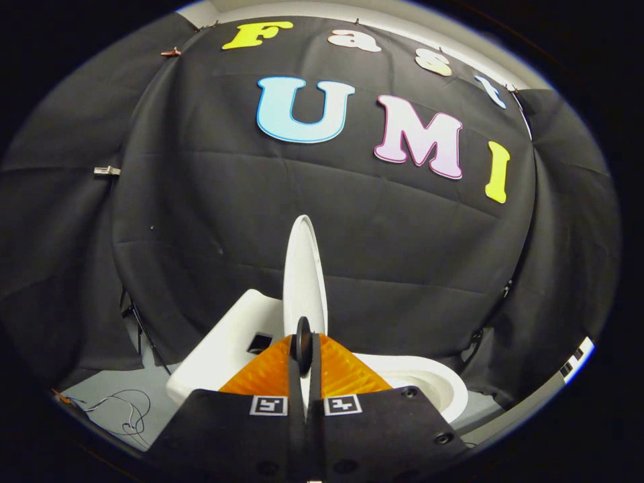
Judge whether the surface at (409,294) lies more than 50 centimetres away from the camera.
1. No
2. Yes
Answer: 2
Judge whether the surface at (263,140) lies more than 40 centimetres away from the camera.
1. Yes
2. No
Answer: 1
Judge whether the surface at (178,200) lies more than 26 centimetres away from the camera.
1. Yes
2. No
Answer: 1
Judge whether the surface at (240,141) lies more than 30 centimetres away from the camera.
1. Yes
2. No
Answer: 1
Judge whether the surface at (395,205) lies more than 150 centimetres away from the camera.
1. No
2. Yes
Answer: 1
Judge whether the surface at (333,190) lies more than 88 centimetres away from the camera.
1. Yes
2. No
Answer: 2
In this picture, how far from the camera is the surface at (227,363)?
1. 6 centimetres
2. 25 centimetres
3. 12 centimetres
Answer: 2
